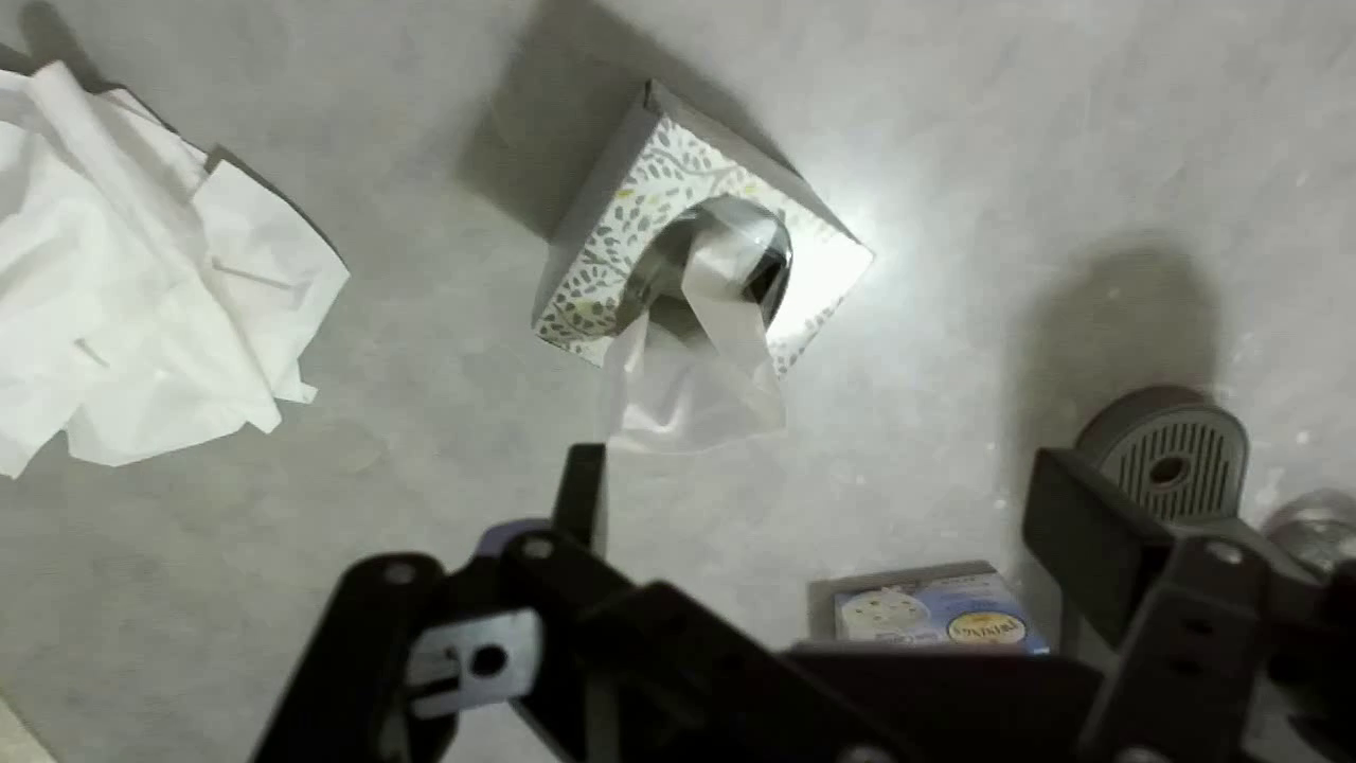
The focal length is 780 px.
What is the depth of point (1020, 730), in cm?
8.3
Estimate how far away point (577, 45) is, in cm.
42.1
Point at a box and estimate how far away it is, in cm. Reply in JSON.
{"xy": [948, 605], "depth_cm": 57.2}
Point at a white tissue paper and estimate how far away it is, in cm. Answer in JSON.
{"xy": [690, 388], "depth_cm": 31.1}
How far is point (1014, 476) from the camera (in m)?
0.561
